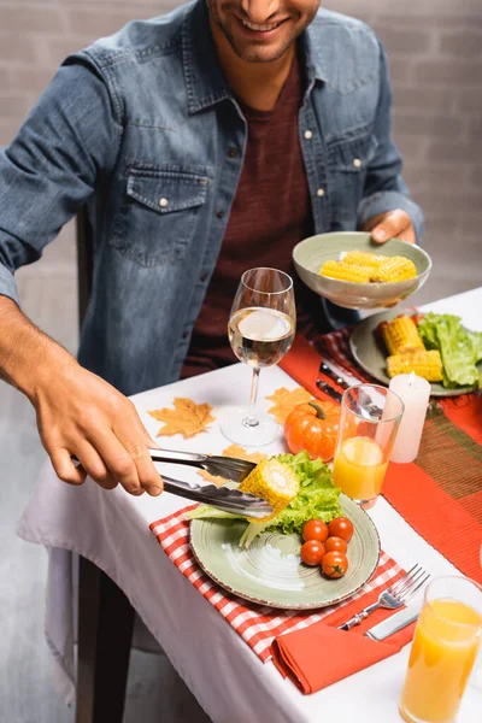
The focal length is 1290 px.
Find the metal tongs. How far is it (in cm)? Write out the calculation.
Location: (212, 491)
Opposite edges: (72, 454), (270, 505)
Span in pixels = √((270 − 72)² + (505 − 454)²) = 204 px
Actual span ≈ 23.7 cm
Depth = focal length × actual span ÷ span in pixels = 1290 × 23.7 ÷ 204 = 149.9 cm
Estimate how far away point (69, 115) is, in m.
1.971
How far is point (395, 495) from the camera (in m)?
1.667
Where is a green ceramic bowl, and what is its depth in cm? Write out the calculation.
Location: (348, 288)
Opposite edges: (293, 260), (425, 278)
Span in pixels = √((425 − 293)² + (278 − 260)²) = 133 px
Actual span ≈ 19.9 cm
Depth = focal length × actual span ÷ span in pixels = 1290 × 19.9 ÷ 133 = 193.0 cm
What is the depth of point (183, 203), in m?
2.102
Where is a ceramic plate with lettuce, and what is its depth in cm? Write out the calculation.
Location: (280, 546)
Opposite edges: (195, 556), (376, 534)
Span in pixels = √((376 − 195)² + (556 − 534)²) = 182 px
Actual span ≈ 21.5 cm
Depth = focal length × actual span ÷ span in pixels = 1290 × 21.5 ÷ 182 = 152.4 cm
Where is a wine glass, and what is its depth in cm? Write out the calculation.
Location: (259, 345)
Opposite edges: (247, 446), (269, 269)
Span in pixels = √((269 − 247)² + (446 − 269)²) = 178 px
Actual span ≈ 23.9 cm
Depth = focal length × actual span ÷ span in pixels = 1290 × 23.9 ÷ 178 = 173.2 cm
